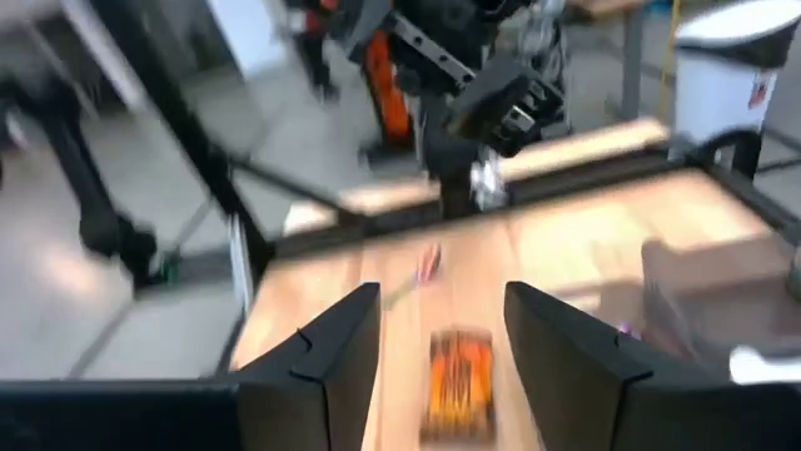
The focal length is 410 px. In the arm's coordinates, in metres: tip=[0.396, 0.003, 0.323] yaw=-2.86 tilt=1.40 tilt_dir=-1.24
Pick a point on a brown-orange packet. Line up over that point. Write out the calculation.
Brown-orange packet: at (461, 377)
Spot straight below the gripper: below the picture
Error right in the picture ≈ -0.032 m
Error up in the picture ≈ 0.201 m
Picture right, in the arm's axes = (cos(yaw), sin(yaw)) = (cos(-2.86), sin(-2.86)) = (-0.961, -0.278)
Picture up, in the arm's axes = (-sin(yaw), cos(yaw)) = (0.278, -0.961)
Move = error right * picture right + error up * picture up = -0.032 * (-0.961, -0.278) + 0.201 * (0.278, -0.961) = (0.087, -0.184) m
New position = tip + move = (0.396, 0.003) + (0.087, -0.184) = (0.483, -0.181) m
Length of the move = sqrt(0.087^2 + (-0.184)^2) = 0.204 m
Lined up before moving (within 0.02 m)? 0.204 >= 0.02, so no
